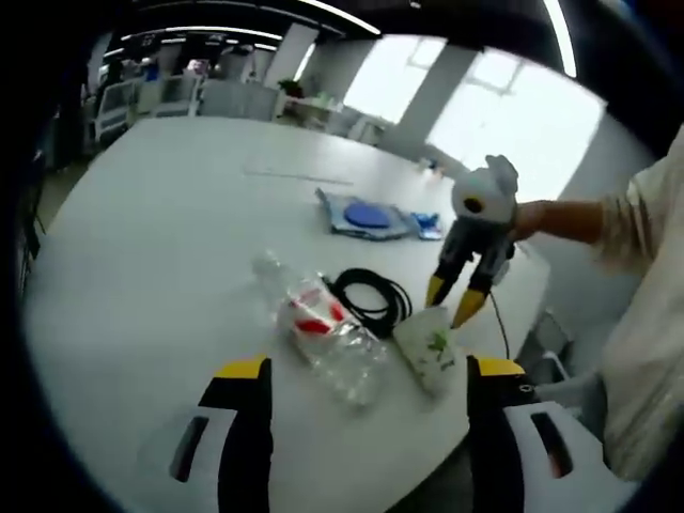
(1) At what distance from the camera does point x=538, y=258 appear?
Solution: 1.331 m.
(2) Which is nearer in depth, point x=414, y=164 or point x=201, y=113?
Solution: Point x=201, y=113.
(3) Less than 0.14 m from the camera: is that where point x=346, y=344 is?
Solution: No.
